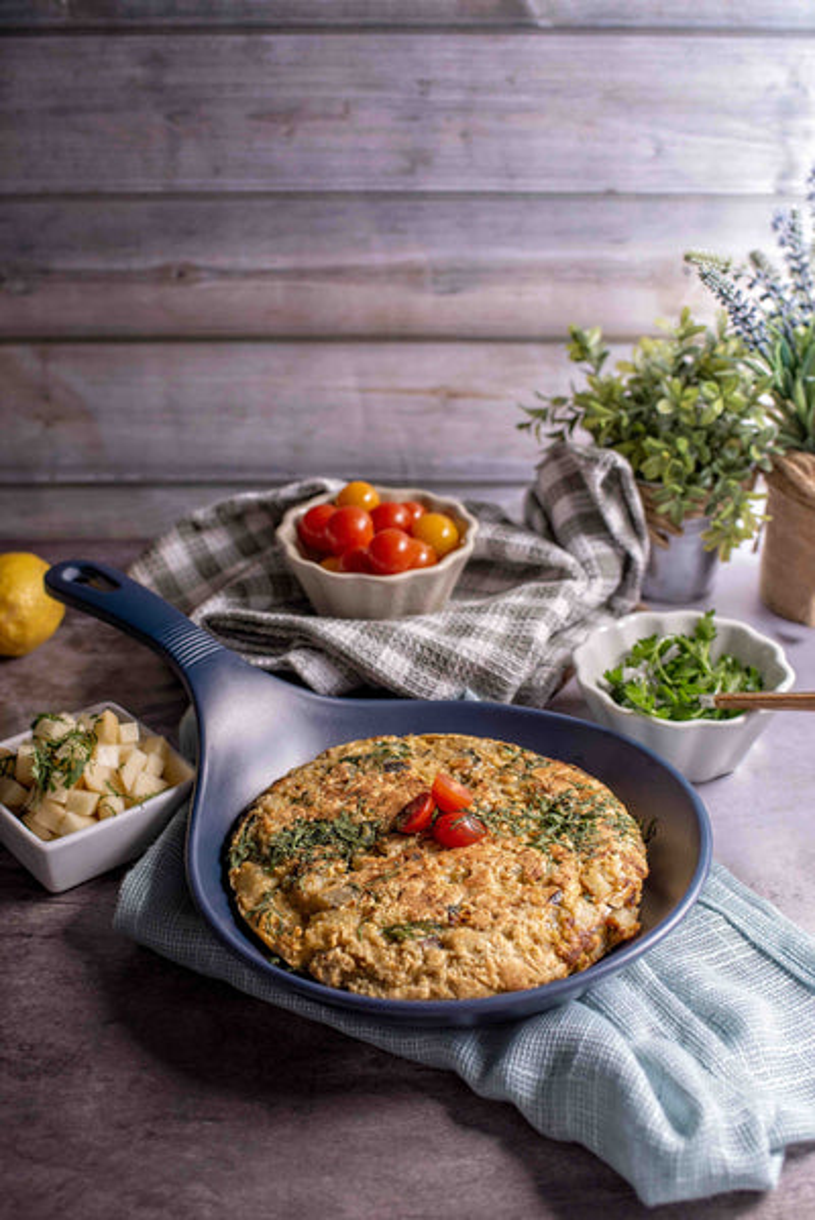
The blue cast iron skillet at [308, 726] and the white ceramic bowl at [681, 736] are 0.202 m apart.
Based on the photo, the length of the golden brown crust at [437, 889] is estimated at 0.193 m.
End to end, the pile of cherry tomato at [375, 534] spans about 0.102 m.
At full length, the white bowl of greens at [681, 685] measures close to 0.122 m.
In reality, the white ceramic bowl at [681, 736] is 0.112 m wide.
